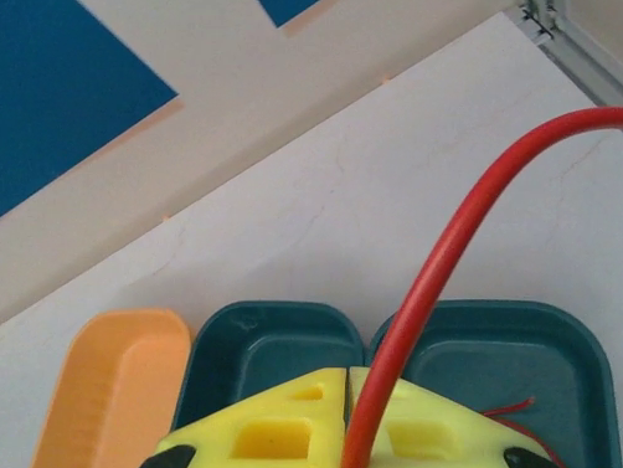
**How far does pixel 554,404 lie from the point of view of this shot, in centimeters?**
34.9 centimeters

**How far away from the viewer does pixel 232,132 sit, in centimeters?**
57.0 centimeters

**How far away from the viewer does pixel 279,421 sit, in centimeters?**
7.3 centimeters

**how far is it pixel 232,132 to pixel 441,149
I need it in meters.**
0.240 meters

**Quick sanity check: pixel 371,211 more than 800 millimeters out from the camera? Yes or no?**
no

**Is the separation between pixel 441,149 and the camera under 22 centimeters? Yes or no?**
no

